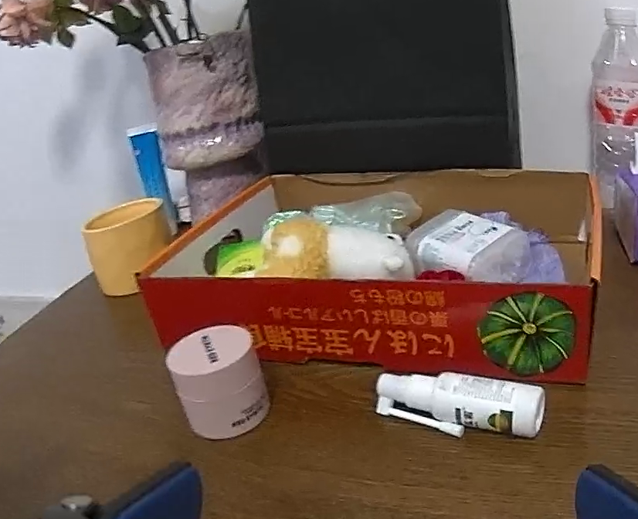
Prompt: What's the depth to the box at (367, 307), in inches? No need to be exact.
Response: 14 inches

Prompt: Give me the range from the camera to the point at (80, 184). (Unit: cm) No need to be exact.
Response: 92 centimeters

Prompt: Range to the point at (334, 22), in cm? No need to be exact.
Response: 52 centimeters

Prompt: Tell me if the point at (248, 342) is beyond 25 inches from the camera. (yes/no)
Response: No

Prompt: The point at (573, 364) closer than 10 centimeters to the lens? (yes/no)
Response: No

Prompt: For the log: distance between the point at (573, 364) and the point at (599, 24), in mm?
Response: 405 millimeters

